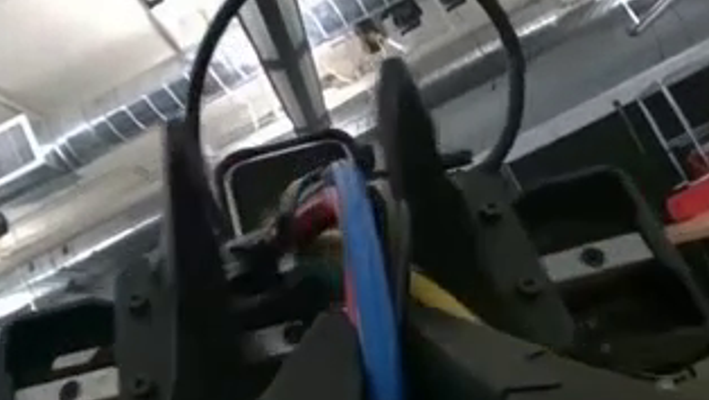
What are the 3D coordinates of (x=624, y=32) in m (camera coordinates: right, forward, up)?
(1.770, 4.980, 1.102)

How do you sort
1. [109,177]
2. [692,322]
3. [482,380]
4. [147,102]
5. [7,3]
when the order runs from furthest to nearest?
[109,177]
[147,102]
[7,3]
[692,322]
[482,380]

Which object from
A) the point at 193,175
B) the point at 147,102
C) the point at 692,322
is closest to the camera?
the point at 193,175

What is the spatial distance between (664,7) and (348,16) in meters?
2.256

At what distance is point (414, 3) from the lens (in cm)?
465.6

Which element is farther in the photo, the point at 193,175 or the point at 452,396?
the point at 193,175

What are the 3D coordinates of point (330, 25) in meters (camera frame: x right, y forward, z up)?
(-0.142, 4.131, 0.978)

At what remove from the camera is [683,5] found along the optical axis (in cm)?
498.6

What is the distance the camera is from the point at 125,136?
406.5cm

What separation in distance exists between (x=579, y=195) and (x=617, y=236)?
1.7 cm

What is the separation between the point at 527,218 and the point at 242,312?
10.0cm

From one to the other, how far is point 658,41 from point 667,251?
205.26 inches

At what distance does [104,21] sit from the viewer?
3.533m

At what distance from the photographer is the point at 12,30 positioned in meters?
3.254

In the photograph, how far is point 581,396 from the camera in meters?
0.062

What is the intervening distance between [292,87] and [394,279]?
3.345m

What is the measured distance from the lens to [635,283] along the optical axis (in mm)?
206

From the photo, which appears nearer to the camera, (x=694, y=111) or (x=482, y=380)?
(x=482, y=380)

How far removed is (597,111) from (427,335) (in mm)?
5058

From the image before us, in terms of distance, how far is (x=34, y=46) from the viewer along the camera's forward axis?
11.238 feet

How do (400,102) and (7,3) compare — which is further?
(7,3)

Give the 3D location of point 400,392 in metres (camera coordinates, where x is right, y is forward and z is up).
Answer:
(0.005, 0.085, -0.022)

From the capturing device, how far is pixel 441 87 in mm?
4916
